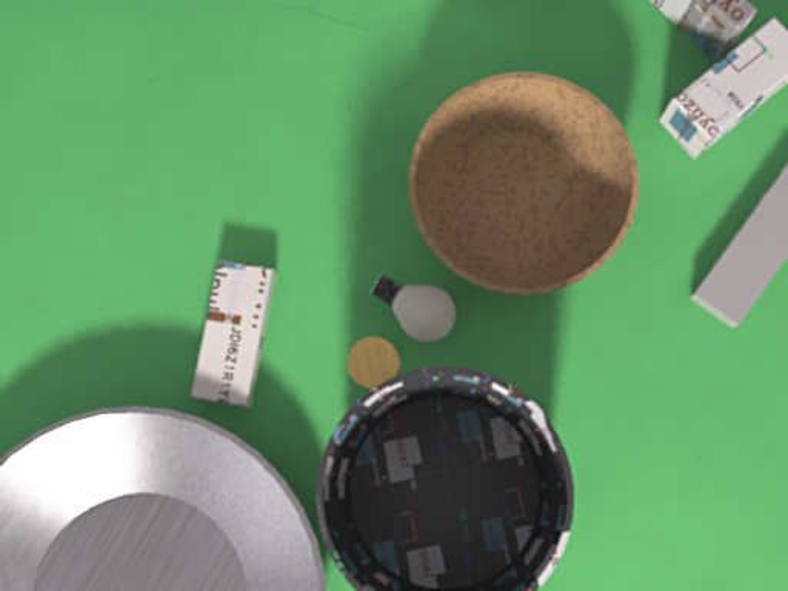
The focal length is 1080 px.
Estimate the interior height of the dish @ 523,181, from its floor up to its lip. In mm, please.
Around 33 mm
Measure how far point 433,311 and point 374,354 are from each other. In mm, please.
Around 40 mm
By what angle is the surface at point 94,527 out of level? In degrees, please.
Around 0 degrees
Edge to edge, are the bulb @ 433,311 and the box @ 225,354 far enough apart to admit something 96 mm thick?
No
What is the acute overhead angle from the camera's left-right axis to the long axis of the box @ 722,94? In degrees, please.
Around 39 degrees
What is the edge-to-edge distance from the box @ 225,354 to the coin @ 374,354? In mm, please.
Around 41 mm
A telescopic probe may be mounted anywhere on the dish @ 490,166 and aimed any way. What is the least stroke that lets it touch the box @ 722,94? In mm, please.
Around 29 mm
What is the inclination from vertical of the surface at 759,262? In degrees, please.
Around 90 degrees
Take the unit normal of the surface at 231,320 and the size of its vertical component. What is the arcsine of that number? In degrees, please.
Around 90 degrees
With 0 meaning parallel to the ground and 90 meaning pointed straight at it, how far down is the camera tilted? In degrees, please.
Around 80 degrees
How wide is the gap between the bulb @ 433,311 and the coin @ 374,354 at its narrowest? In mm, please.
Around 11 mm
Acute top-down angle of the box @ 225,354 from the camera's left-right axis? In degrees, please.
Around 80 degrees
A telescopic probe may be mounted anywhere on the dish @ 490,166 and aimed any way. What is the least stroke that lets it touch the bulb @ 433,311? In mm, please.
Around 12 mm
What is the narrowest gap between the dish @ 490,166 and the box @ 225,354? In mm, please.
Around 73 mm
